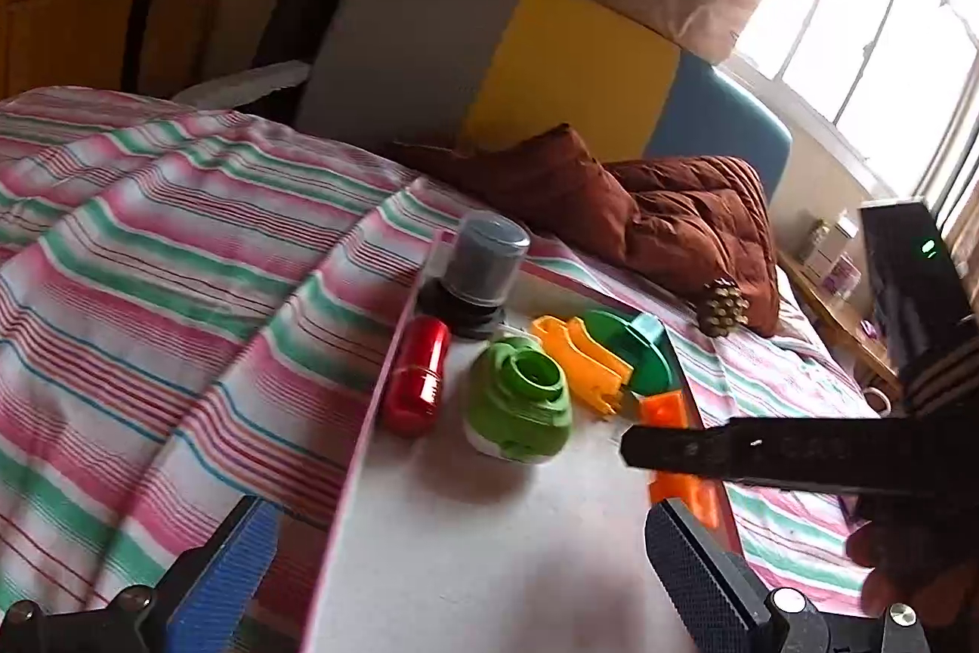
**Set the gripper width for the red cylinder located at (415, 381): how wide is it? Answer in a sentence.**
In reality, the red cylinder located at (415, 381) is 2.4 cm wide.

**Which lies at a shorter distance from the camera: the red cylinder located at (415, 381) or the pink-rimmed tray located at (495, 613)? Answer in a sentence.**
From the camera's viewpoint, the closer of the red cylinder located at (415, 381) and the pink-rimmed tray located at (495, 613) is the pink-rimmed tray.

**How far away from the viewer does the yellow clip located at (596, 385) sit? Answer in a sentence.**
From the lens, the yellow clip located at (596, 385) is about 26.6 cm away.

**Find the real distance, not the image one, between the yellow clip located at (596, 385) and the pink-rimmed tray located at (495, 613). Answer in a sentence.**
The Euclidean distance from the yellow clip located at (596, 385) to the pink-rimmed tray located at (495, 613) measures 15.0 cm.

